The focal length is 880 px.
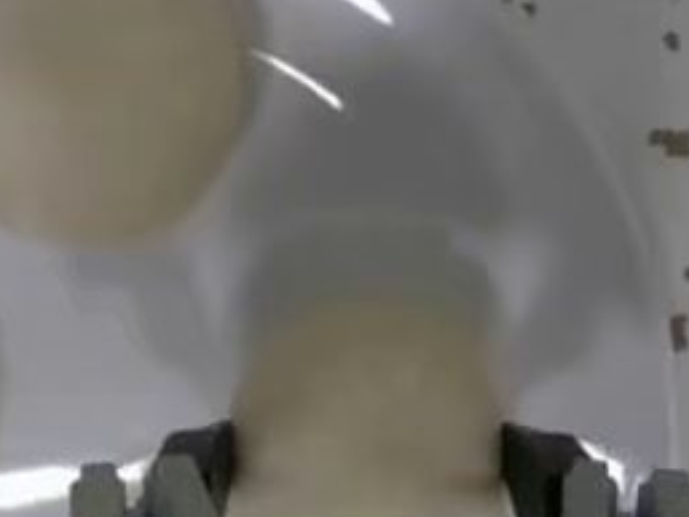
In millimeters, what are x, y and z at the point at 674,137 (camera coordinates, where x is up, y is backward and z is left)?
(34, -250, -94)

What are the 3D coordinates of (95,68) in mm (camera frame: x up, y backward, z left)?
(46, -208, 60)

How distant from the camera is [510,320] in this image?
233 mm

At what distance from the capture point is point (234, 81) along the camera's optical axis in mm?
220

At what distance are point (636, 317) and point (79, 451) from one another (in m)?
0.149

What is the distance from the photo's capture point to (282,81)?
0.727 ft

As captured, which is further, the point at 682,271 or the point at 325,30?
the point at 682,271

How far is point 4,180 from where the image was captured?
0.210m

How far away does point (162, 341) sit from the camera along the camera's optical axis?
0.756ft

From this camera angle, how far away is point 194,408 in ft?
0.763

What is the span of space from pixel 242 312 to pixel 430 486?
0.065m

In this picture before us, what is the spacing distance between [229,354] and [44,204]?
6.1 centimetres

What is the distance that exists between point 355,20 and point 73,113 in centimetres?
7.2

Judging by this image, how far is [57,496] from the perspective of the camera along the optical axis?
22.9 centimetres

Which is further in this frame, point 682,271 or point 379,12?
point 682,271

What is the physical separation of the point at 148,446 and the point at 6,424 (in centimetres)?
3.7

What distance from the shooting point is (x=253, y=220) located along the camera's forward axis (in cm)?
22.9

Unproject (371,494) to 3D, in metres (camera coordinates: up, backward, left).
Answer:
(-0.058, -0.218, -0.006)

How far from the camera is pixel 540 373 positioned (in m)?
0.232

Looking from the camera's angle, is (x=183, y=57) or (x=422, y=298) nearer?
(x=183, y=57)

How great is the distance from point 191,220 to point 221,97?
0.033m
